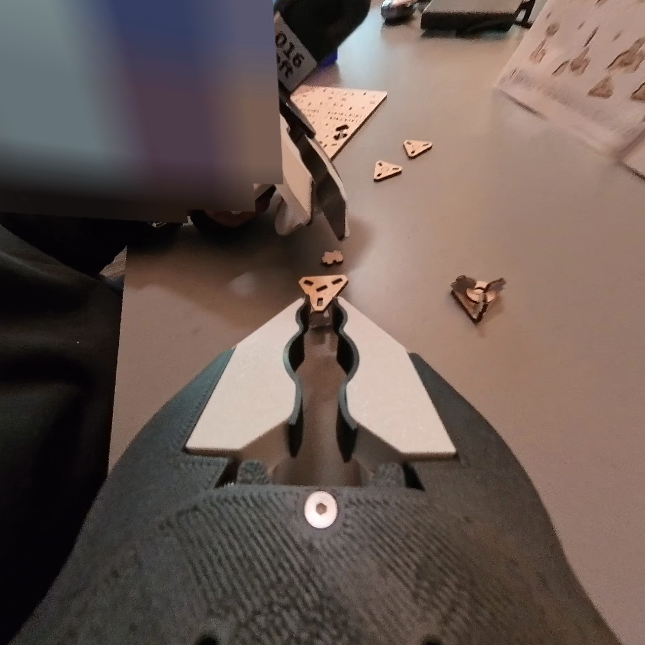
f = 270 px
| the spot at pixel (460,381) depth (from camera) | 16 centimetres. |
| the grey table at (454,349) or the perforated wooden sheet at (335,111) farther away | The perforated wooden sheet. |
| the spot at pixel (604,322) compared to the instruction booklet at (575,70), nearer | The spot at pixel (604,322). |
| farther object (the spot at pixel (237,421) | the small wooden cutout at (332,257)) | The small wooden cutout at (332,257). |
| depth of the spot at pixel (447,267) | 20 centimetres. |
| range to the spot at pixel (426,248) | 22 centimetres. |
